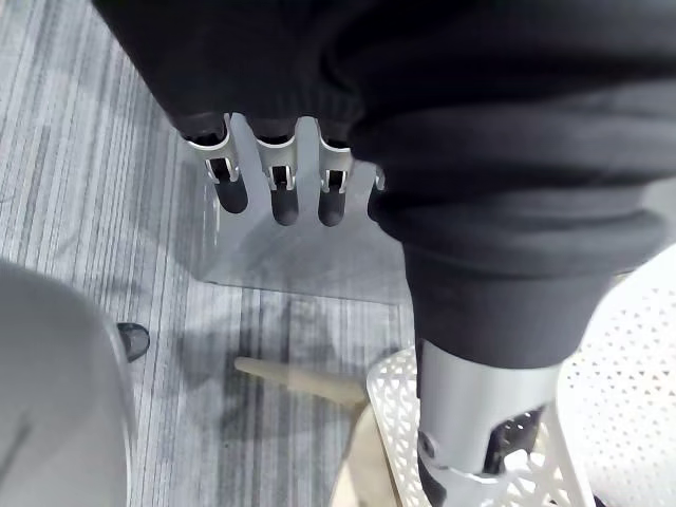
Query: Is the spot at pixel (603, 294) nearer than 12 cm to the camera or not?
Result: yes
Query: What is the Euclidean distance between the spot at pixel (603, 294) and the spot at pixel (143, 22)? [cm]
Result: around 10.2 cm
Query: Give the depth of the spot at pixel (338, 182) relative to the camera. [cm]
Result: around 16.2 cm
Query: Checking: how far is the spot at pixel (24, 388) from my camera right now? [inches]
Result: around 3.6 in
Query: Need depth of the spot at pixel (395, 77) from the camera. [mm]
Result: around 54 mm
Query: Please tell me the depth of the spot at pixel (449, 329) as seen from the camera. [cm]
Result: around 6.7 cm
